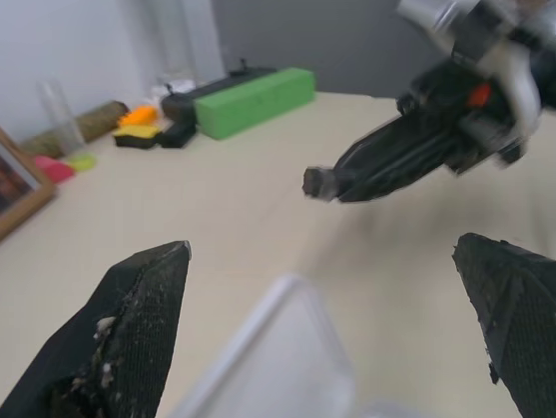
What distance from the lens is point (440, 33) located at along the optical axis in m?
0.19

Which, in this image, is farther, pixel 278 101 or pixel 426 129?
pixel 278 101

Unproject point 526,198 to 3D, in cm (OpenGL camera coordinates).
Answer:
(25.7, 1.1, -39.8)

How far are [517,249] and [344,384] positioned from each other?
0.20m

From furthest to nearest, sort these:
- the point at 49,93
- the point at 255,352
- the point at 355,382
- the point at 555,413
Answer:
the point at 49,93, the point at 355,382, the point at 255,352, the point at 555,413

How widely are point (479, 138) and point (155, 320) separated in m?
0.22

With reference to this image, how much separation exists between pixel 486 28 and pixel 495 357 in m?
0.17

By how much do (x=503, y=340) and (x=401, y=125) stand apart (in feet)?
0.61

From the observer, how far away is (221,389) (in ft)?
0.53

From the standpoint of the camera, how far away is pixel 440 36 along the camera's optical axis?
19.4 centimetres

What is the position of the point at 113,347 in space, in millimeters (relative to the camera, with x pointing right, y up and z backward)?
(-26, -22, -62)

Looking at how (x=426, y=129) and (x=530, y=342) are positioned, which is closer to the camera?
(x=530, y=342)

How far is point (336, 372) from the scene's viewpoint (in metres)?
0.25

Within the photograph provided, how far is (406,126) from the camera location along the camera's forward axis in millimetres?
242

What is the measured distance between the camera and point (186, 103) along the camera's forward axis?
737mm

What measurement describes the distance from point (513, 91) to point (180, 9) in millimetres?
758

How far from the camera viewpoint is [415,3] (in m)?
0.19

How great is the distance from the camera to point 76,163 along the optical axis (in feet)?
2.17

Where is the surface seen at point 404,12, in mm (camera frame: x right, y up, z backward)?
(64, 99, -198)

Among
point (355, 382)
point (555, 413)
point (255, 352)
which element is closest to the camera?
point (555, 413)

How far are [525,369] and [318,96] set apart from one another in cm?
75.7

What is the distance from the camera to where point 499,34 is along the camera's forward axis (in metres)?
0.19

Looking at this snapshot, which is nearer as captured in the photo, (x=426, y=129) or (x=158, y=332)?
(x=158, y=332)
